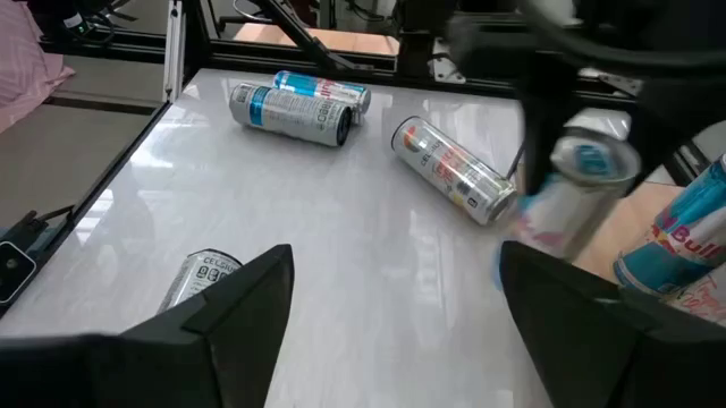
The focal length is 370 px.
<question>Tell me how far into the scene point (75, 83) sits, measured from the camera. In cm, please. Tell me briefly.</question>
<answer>Roughly 202.0 centimetres.</answer>
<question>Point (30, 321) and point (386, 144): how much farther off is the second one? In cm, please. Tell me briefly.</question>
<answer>18.7 centimetres farther.</answer>
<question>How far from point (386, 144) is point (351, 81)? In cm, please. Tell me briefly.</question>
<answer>16.9 centimetres</answer>
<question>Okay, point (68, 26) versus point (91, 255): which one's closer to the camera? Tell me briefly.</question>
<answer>Point (91, 255), it seems.</answer>
